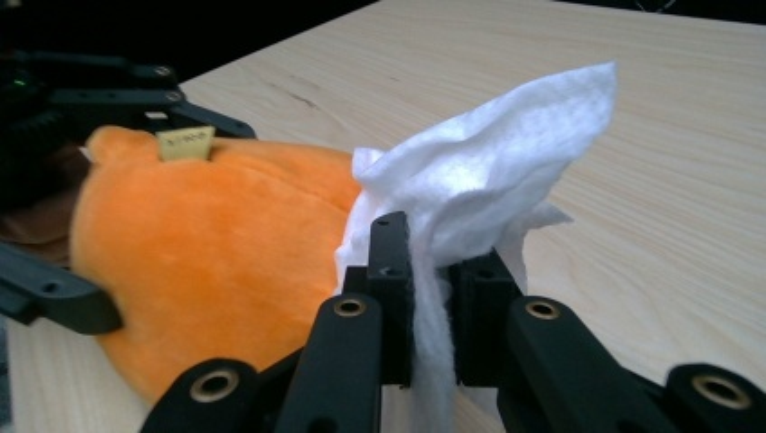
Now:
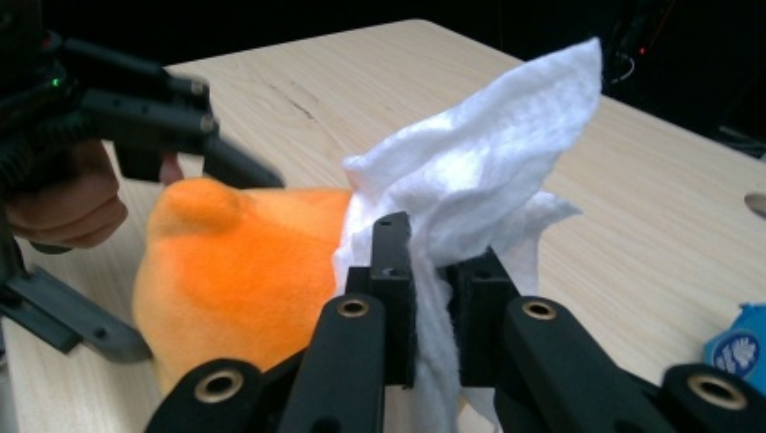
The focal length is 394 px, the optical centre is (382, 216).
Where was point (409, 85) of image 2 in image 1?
[415, 52]
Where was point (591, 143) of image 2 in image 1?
[639, 66]
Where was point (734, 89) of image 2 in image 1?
out of view
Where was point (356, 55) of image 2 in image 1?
[357, 34]
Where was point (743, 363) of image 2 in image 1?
out of view
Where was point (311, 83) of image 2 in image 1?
[311, 72]
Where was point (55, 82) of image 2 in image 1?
moved
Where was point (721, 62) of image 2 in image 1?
out of view
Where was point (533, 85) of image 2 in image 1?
moved
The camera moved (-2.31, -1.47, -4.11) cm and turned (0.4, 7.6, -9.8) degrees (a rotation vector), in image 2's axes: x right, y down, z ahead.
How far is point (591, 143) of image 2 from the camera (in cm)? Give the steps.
Same point in image 1: (639, 66)
Lens distortion: small
With the camera's turn undone = (639, 66) rotated by (-0.4, -7.6, 9.8) degrees = (589, 118)
Disparity in y = 118 - 143 = -25 px
Pixels from centre = 118 - 216 = -98 px
Depth = (focal length · move down - pixels from centre · move ahead) / disparity = (394 · (-1.47) - (-98) · (-4.11)) / (-25) = (-579.18 - 402.78) / (-25) = -981.96 / (-25) = 39.3 cm
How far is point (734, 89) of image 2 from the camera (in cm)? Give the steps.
Same point in image 1: out of view, so can't triangulate
Depth by eye ≈ 141.5 cm
